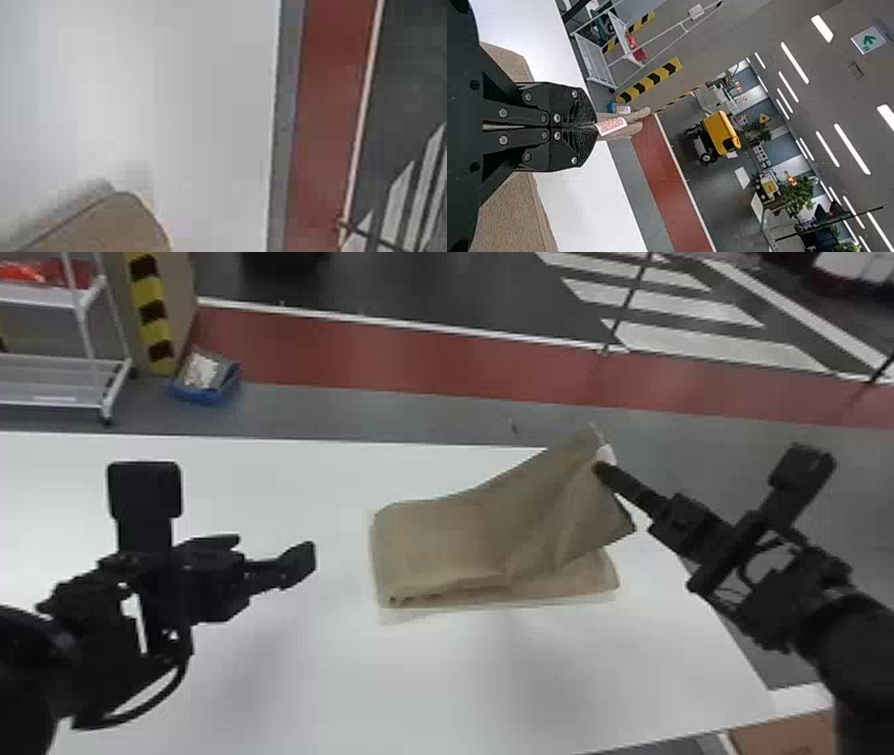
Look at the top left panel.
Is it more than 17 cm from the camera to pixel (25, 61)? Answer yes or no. Yes
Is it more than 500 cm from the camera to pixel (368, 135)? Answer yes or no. No
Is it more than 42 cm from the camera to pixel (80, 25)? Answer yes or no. No
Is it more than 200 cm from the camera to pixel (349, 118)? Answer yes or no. Yes
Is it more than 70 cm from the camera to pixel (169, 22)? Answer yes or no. No
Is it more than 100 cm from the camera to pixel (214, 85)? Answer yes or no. No
